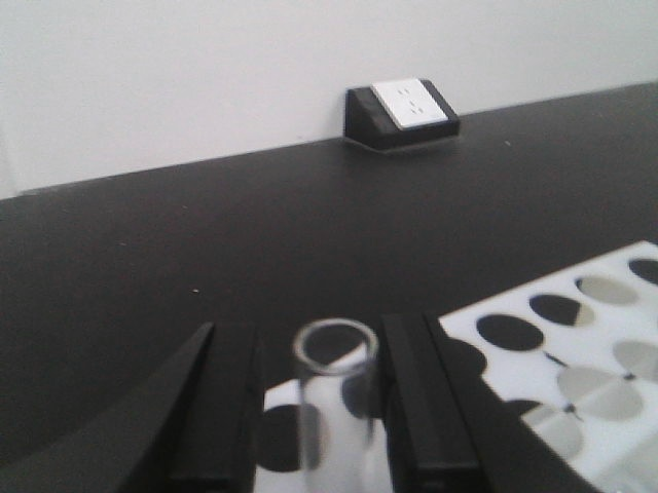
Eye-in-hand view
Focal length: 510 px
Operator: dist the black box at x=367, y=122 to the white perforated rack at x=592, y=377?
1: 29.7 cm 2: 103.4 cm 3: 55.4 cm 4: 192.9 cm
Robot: 3
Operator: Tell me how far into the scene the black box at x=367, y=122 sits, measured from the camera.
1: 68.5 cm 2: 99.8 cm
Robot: 1
